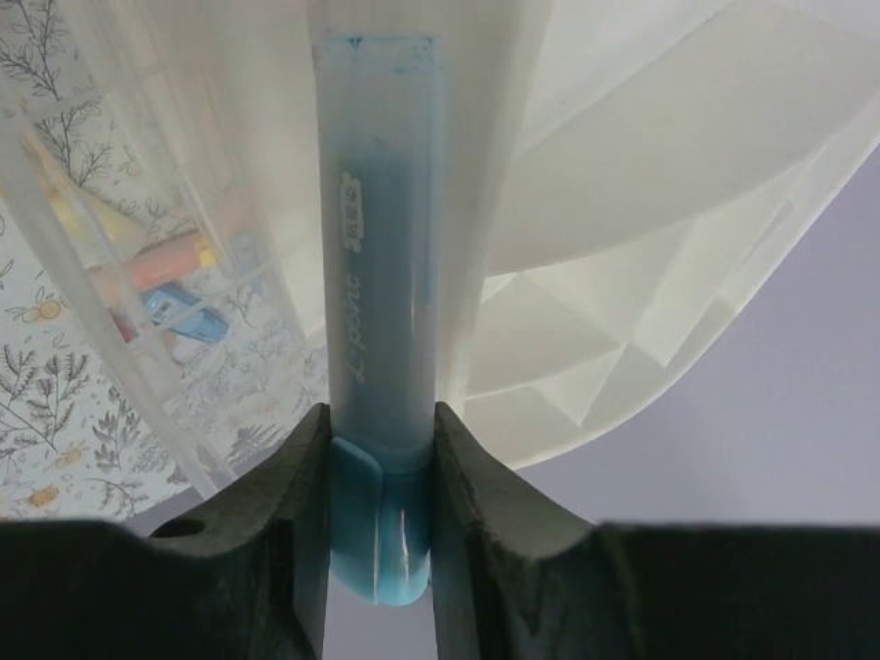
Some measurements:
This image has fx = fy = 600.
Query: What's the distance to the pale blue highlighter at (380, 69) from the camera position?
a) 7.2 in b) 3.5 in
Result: b
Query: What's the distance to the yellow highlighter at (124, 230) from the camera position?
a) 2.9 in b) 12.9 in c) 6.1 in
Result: b
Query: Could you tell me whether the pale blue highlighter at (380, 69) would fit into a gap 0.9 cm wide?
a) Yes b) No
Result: b
